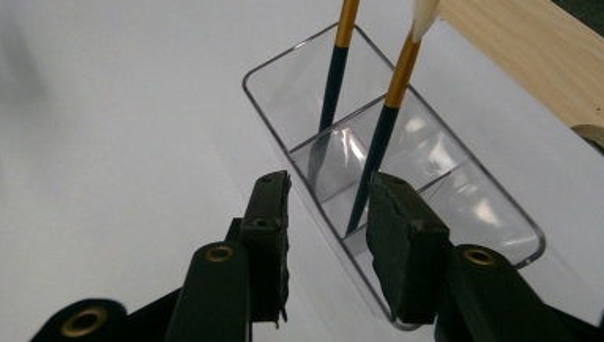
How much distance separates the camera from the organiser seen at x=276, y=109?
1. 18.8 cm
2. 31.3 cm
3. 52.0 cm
1. 18.8 cm
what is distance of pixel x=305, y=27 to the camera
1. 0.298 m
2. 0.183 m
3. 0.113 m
1. 0.298 m
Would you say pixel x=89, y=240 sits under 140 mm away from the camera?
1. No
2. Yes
1. No
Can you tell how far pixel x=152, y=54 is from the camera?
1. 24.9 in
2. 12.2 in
2. 12.2 in
